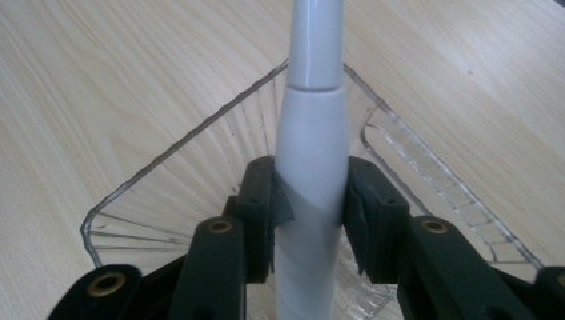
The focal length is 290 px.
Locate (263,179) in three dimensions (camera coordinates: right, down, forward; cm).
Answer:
(-0.5, 0.5, 8.5)

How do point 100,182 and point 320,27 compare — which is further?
point 100,182

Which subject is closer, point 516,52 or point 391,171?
point 391,171

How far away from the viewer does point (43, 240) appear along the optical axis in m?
0.182

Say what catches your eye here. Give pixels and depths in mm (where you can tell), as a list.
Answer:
- white electric toothbrush (311,154): 81 mm
- clear plastic container (165,166)

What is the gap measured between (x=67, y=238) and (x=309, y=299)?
0.165 metres

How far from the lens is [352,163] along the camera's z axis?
0.096 meters

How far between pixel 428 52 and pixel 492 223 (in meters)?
0.133

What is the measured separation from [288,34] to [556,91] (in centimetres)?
20.7

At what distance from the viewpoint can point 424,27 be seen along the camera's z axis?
233 mm

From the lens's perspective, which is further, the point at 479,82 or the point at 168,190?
the point at 479,82

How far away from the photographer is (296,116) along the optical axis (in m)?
0.079

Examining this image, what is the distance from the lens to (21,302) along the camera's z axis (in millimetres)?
173

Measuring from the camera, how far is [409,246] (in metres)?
0.069

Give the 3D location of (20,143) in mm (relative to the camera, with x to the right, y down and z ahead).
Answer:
(-182, -12, 201)

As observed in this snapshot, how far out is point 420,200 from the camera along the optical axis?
192 mm

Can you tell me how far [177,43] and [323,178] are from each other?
0.196 meters

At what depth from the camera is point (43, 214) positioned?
0.614 ft
